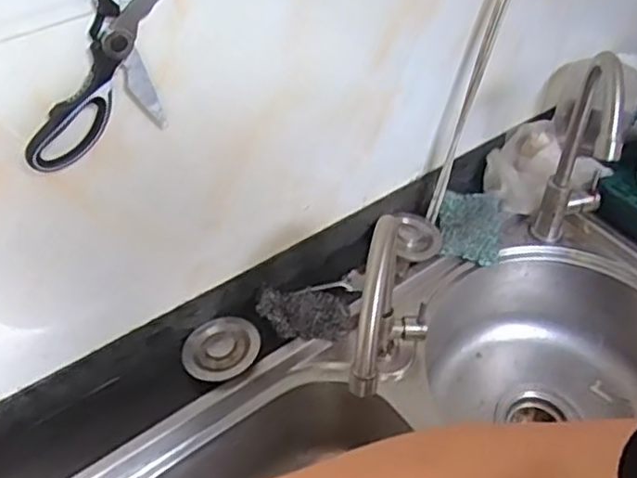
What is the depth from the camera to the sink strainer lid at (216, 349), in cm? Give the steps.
Opposite edges: (181, 349), (260, 349)
Physical span across the view ≈ 8.8 cm
Span in the image = 260 − 181 = 79 px
Focal length ≈ 640 px
Depth = focal length × physical span ÷ span in the image = 640 × 8.8 ÷ 79 = 71.3 cm
